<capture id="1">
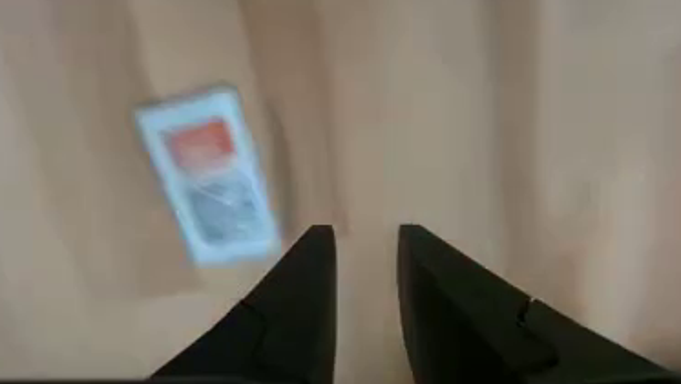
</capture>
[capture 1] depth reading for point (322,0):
186mm
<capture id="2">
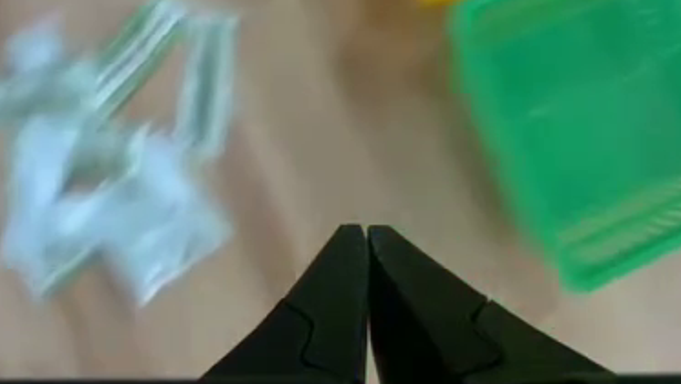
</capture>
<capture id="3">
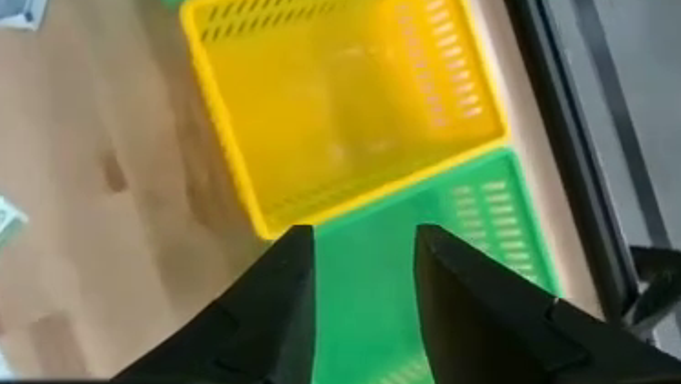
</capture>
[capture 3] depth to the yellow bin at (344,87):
343mm
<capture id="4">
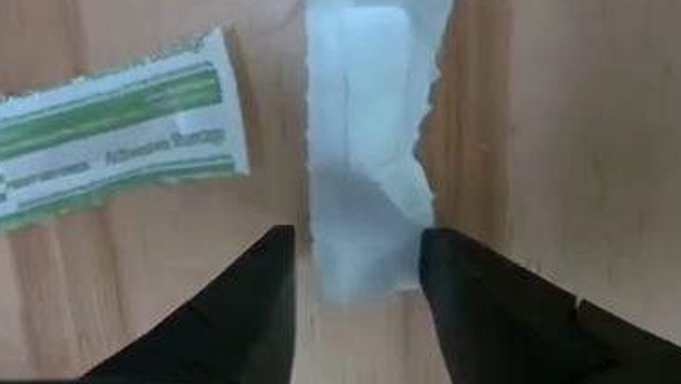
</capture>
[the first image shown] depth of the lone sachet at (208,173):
207mm
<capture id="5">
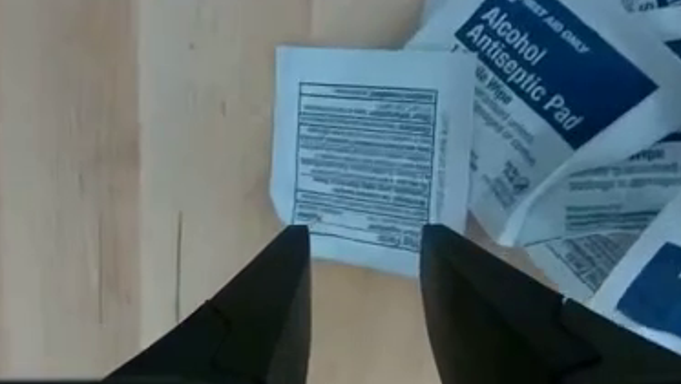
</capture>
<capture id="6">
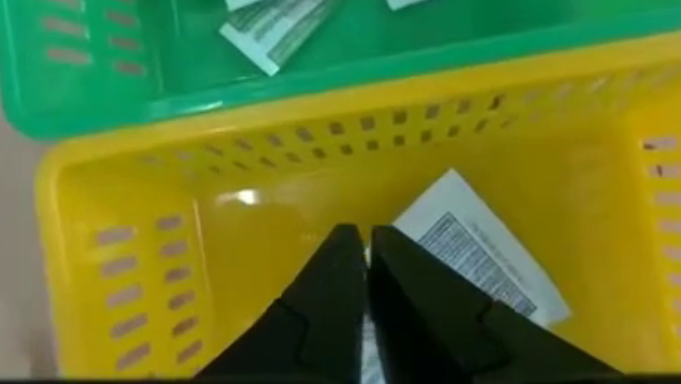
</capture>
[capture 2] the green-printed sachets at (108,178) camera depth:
244mm
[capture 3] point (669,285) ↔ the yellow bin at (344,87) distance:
261mm
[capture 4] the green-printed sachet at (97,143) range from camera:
104mm
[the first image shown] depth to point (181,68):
191mm
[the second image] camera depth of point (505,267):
269mm
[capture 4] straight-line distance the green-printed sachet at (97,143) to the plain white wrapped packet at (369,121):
48mm
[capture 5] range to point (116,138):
158mm
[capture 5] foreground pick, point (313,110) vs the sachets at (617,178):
the sachets at (617,178)
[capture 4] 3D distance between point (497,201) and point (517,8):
33mm
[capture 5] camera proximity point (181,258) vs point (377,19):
point (377,19)
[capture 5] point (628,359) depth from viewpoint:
65mm
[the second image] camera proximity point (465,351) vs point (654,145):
point (465,351)
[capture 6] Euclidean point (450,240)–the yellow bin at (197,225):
71mm
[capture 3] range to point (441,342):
101mm
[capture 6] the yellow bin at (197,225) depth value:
171mm
